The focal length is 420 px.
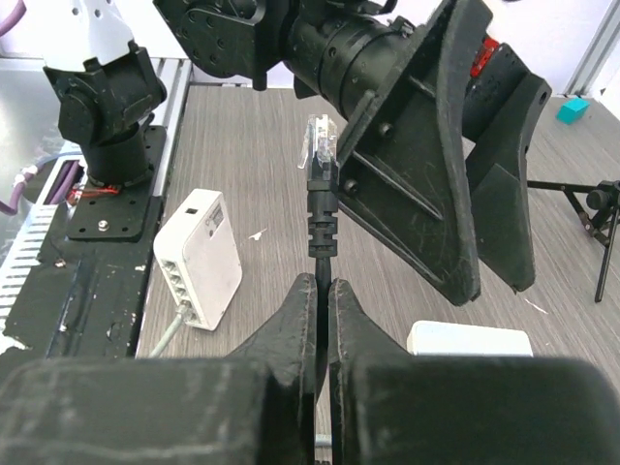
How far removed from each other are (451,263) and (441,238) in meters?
0.011

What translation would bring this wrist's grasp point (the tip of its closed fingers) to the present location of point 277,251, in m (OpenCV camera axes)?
(-0.038, 0.000, 0.284)

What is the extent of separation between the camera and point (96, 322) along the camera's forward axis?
36.5 centimetres

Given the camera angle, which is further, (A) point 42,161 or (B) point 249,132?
(B) point 249,132

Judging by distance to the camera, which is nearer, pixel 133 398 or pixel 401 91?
pixel 133 398

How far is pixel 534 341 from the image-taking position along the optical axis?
0.375 m

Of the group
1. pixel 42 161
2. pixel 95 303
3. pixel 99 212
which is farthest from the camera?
pixel 42 161

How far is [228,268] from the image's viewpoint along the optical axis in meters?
0.361

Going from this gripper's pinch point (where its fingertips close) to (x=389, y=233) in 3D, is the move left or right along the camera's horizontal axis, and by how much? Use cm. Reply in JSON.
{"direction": "right", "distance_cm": 3.1}

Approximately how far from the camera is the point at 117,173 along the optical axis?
453mm

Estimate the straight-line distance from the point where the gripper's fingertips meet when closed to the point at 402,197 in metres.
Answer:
0.061

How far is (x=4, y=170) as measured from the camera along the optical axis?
489 mm

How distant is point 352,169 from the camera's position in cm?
19.2

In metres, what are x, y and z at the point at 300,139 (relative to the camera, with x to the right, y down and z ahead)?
(-0.012, -0.127, 0.574)

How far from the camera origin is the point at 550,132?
0.631 metres

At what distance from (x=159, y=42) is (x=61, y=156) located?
11.10 inches

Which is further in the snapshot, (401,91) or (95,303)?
(95,303)

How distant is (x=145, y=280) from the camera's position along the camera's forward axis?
401 mm

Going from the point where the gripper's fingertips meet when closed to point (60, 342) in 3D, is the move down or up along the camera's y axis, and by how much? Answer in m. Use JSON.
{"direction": "down", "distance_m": 0.070}

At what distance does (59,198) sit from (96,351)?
205 mm

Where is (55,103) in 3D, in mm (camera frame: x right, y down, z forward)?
(-346, -176, 588)

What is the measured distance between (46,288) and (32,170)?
0.180m

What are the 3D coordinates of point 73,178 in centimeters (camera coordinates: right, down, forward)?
(-26.9, -6.1, 49.0)

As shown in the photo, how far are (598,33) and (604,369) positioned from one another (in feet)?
2.136

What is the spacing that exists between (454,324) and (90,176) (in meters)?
0.409

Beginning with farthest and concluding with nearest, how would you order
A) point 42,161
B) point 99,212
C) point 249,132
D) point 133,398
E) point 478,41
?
point 249,132, point 42,161, point 99,212, point 478,41, point 133,398

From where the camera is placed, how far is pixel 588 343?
0.376 metres
